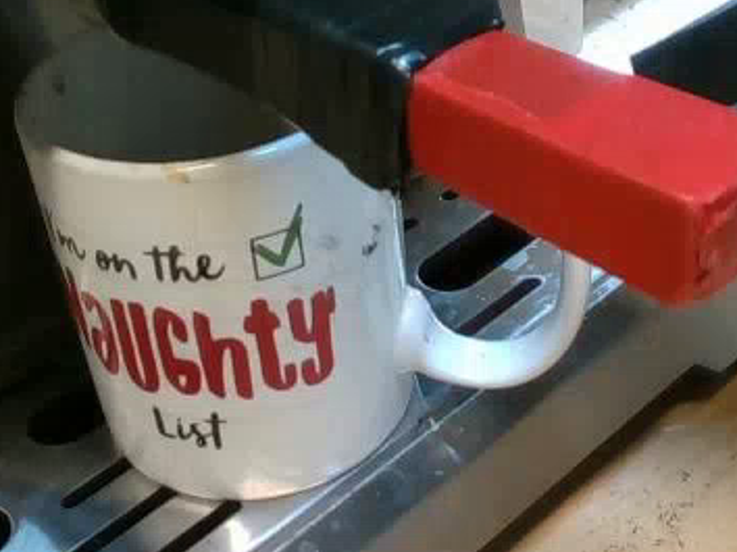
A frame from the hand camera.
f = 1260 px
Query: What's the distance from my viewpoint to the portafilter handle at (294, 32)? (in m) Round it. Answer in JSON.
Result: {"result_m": 0.18}
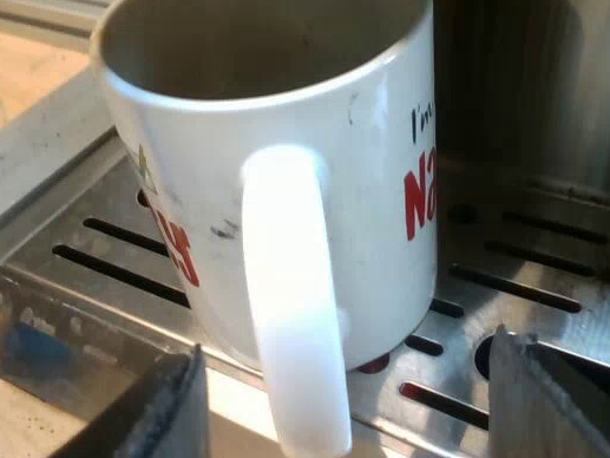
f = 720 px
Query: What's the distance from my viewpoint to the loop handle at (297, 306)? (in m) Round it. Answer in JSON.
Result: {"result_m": 0.14}
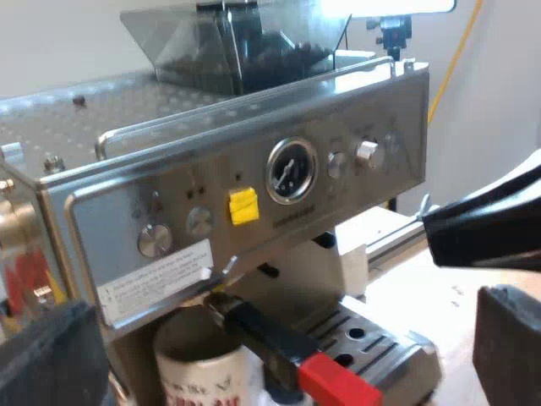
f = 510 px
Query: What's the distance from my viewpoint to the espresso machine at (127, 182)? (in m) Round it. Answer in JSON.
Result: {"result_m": 0.26}
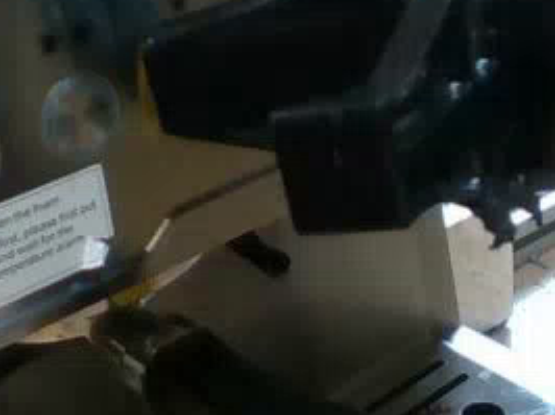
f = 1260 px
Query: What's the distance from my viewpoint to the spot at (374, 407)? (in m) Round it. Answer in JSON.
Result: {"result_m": 0.53}
